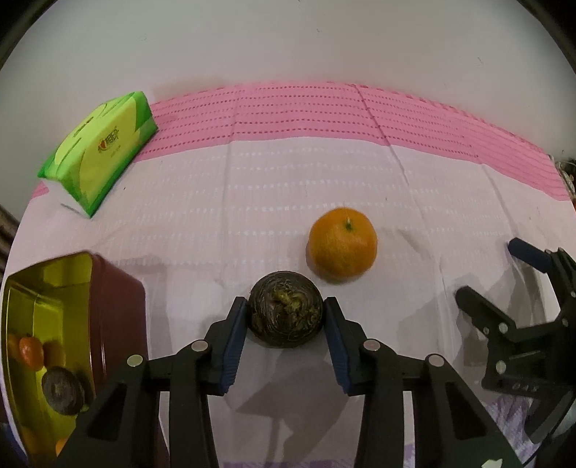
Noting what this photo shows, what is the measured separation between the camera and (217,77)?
251 millimetres

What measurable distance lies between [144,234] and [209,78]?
0.246m

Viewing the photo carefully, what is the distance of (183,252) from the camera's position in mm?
141

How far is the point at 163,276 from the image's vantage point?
133 millimetres

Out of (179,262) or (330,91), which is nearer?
(179,262)

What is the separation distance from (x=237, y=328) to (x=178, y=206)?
11.5 cm

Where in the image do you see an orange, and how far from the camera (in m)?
(342,249), 0.109 m

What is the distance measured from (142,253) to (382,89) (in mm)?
358

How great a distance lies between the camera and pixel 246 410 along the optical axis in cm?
9.4

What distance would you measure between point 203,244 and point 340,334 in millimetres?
105

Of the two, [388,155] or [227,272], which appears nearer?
[227,272]

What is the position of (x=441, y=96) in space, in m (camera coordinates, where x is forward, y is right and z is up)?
(0.257, 0.256, 0.235)

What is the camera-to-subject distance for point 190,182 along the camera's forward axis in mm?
173

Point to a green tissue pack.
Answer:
(98,151)

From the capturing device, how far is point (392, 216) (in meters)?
0.155

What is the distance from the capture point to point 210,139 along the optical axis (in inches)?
7.92

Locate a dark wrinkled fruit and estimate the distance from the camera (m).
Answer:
(286, 315), 0.097 m

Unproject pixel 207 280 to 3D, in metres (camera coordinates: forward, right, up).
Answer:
(0.132, -0.050, -0.029)

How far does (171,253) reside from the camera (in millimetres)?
141

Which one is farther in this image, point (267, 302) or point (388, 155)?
point (388, 155)
